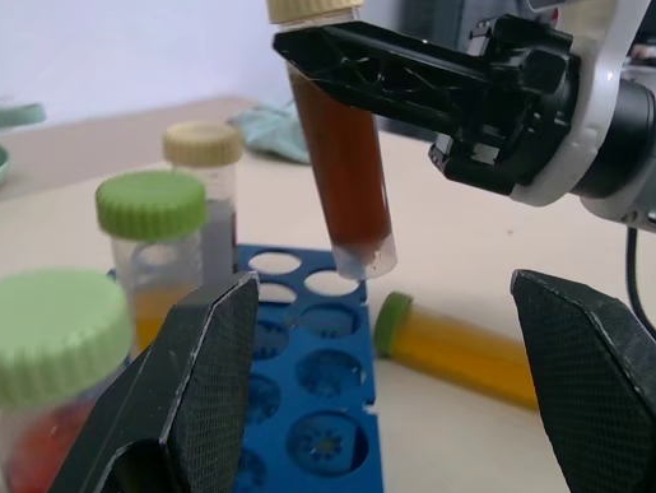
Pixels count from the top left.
Along the viewing direction, how far away is point (344, 325) (meters)? Just the number.
0.229

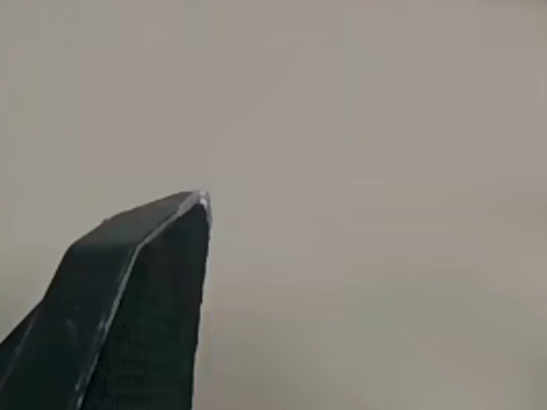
Along the viewing direction, how far away is point (145, 295) (meters)? Just the number.
0.079

